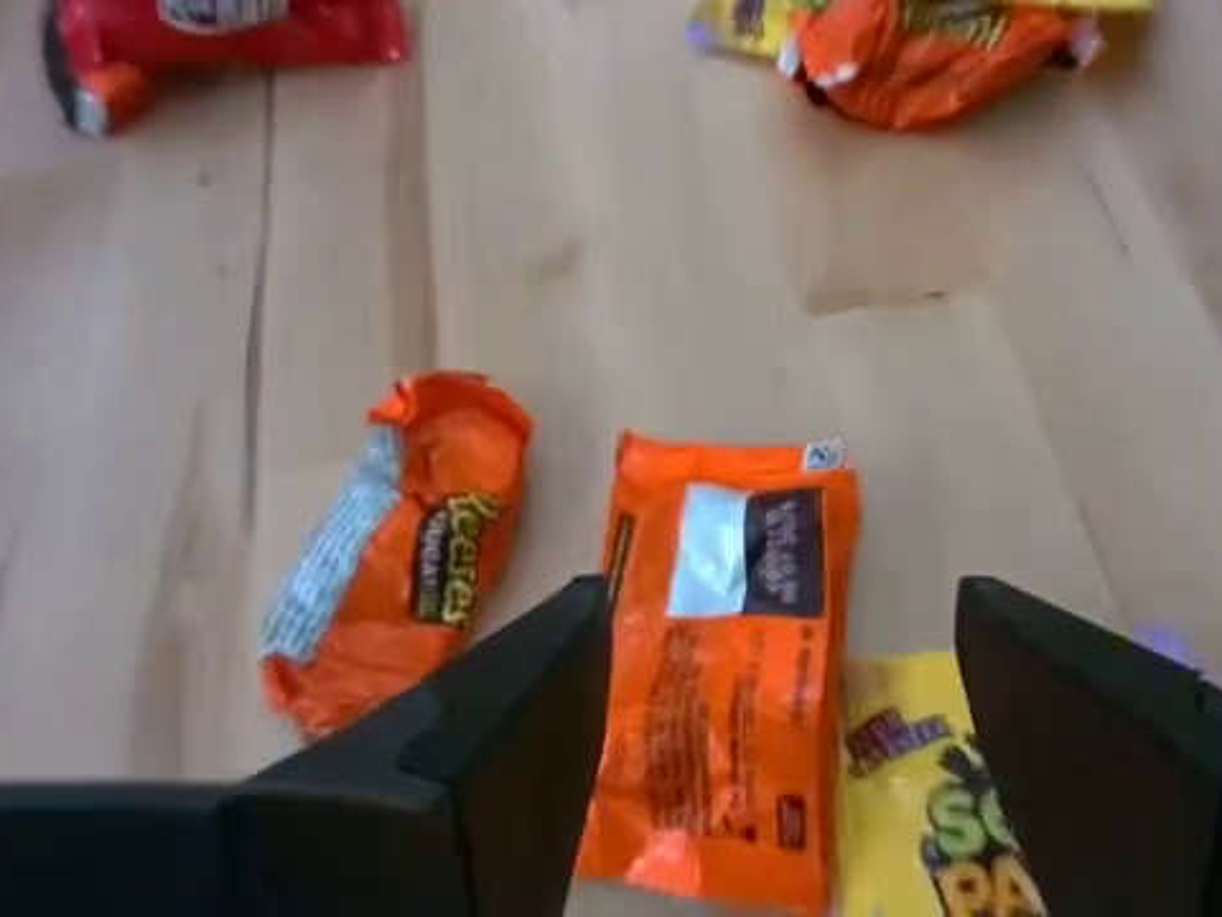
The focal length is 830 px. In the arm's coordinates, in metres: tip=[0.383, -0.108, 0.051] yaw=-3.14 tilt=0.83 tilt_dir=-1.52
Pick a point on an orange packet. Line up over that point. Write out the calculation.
Orange packet: at (719, 666)
Going straight down, the gripper lands at: (783, 676)
Error right in the image ≈ -0.011 m
Error up in the image ≈ 0.002 m
Image right, in the arm's axes = (cos(yaw), sin(yaw)) = (cos(-3.14), sin(-3.14)) = (-1.000, -0.002)
Image up, in the arm's axes = (-sin(yaw), cos(yaw)) = (0.002, -1.000)
Move = error right × image right + error up × image up = -0.011 × (-1.000, -0.002) + 0.002 × (0.002, -1.000) = (0.011, -0.002) m
New position = tip + move = (0.383, -0.108) + (0.011, -0.002) = (0.394, -0.110) m
Length of the move = √(0.011² + (-0.002)²) = 0.011 m
Lined up to begin with (within 0.02 m)? 0.011 < 0.02, so yes
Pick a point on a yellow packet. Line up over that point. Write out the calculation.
Yellow packet: at (948, 803)
Going straight down, the gripper lands at: (783, 676)
Error right in the image ≈ 0.027 m
Error up in the image ≈ -0.020 m
Image right, in the arm's axes = (cos(yaw), sin(yaw)) = (cos(-3.14), sin(-3.14)) = (-1.000, -0.002)
Image up, in the arm's axes = (-sin(yaw), cos(yaw)) = (0.002, -1.000)
Move = error right × image right + error up × image up = 0.027 × (-1.000, -0.002) + (-0.020) × (0.002, -1.000) = (-0.027, 0.020) m
New position = tip + move = (0.383, -0.108) + (-0.027, 0.020) = (0.356, -0.088) m
Length of the move = √((-0.027)² + 0.020²) = 0.034 m
Lined up to begin with (within 0.02 m)? 0.034 ≥ 0.02, so no
